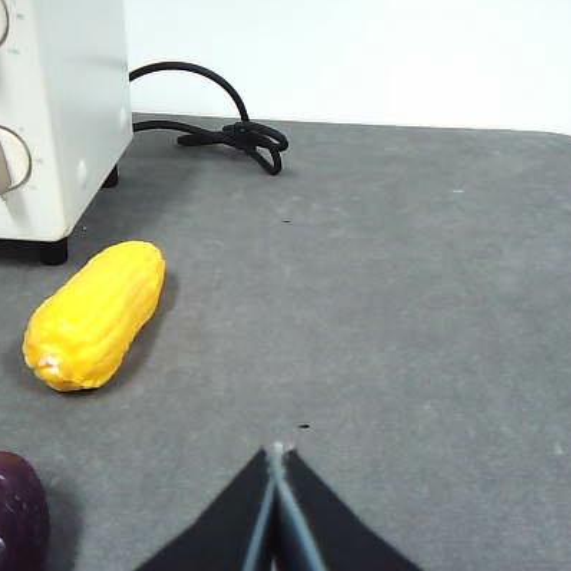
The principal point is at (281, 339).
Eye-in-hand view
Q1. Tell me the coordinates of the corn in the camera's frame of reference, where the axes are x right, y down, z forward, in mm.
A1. (-94, -3, 303)

